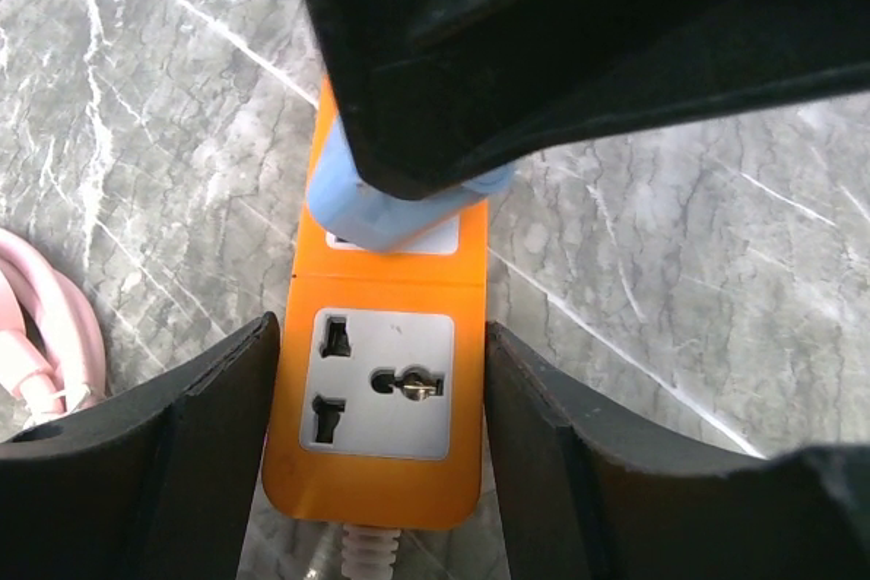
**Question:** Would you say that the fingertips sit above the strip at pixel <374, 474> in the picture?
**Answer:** Yep

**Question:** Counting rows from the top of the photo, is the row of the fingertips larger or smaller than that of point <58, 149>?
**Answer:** Larger

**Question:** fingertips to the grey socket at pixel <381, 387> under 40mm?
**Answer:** Yep

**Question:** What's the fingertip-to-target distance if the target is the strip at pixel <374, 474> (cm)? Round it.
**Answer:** 4

